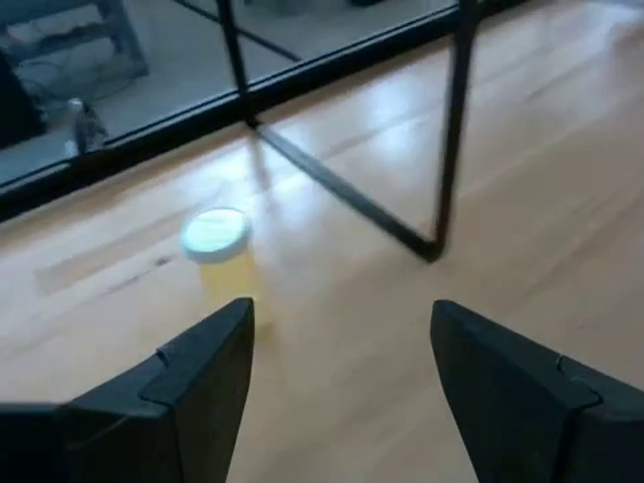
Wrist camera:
nearer item, point (569, 444) vs point (340, 262) ... point (569, 444)
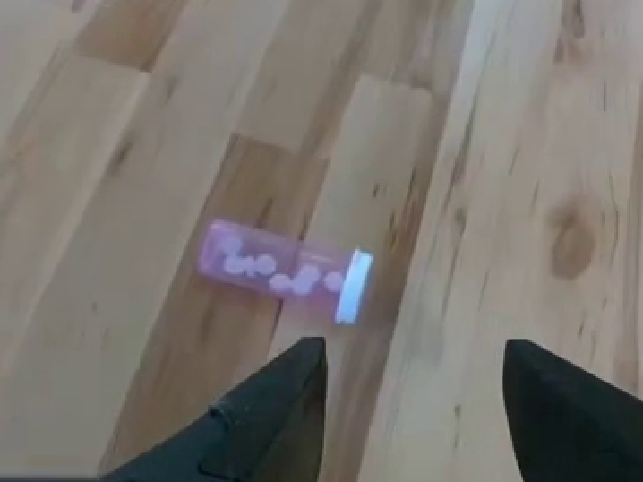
nearer item, point (480, 38) vs point (455, 316) ... point (455, 316)
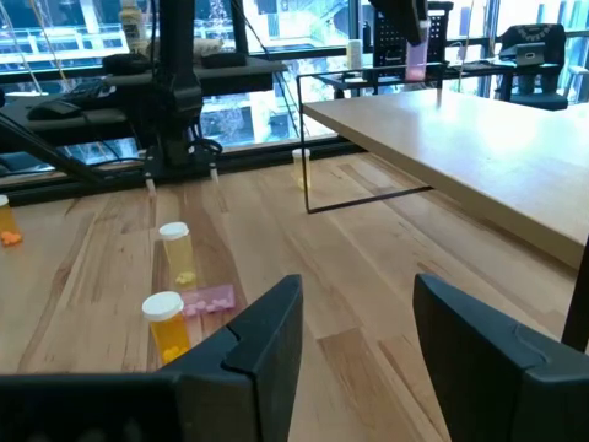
nearer item, point (372, 273) vs point (279, 25) ... point (372, 273)
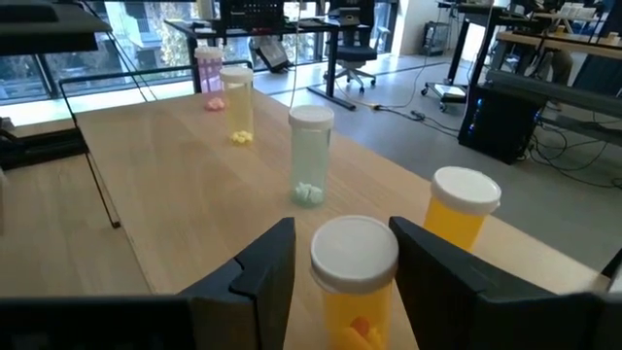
nearer item, point (259, 253) vs point (440, 200) ... point (259, 253)
